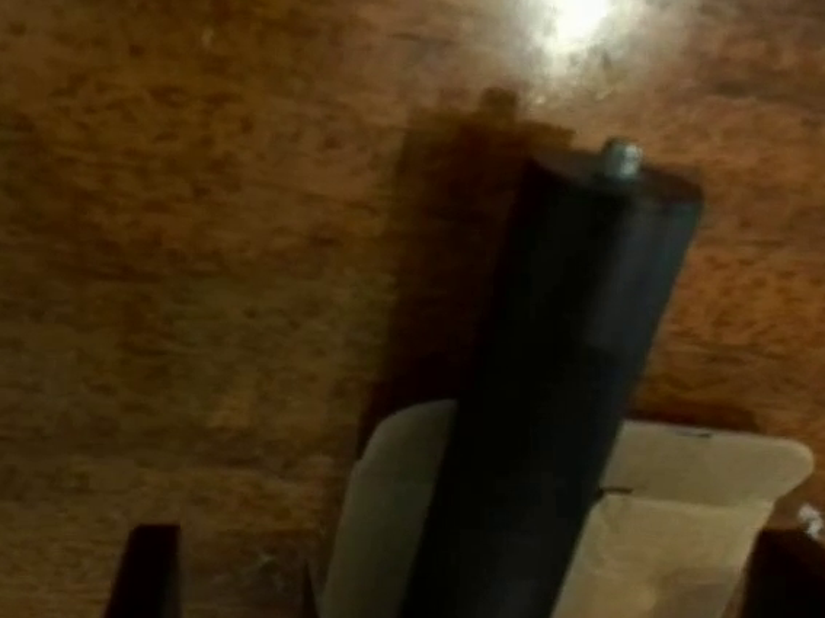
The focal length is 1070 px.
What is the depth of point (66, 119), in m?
0.161
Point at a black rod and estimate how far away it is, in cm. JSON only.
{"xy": [534, 463], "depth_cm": 16.3}
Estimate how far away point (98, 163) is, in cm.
16.5
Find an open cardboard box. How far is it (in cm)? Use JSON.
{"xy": [616, 610], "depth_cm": 21.9}
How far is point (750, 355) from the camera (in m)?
0.196
